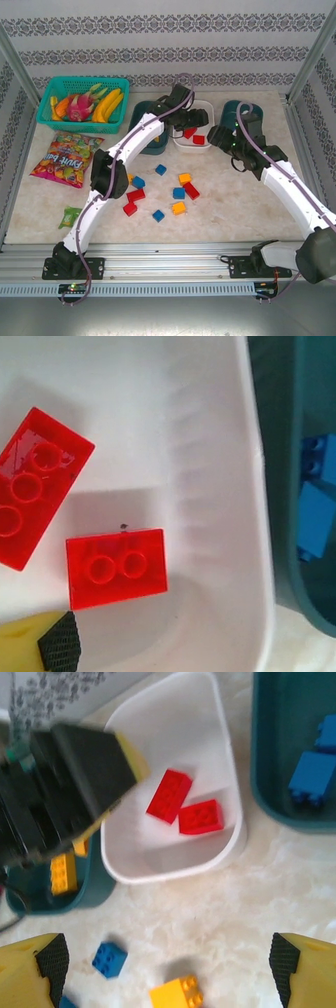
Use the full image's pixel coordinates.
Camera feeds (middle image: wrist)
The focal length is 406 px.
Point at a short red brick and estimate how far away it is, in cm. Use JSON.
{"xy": [116, 567], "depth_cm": 19.0}
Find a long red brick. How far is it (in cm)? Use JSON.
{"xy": [20, 488], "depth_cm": 16.9}
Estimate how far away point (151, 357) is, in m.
0.231
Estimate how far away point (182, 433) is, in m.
0.231
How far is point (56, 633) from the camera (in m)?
0.082
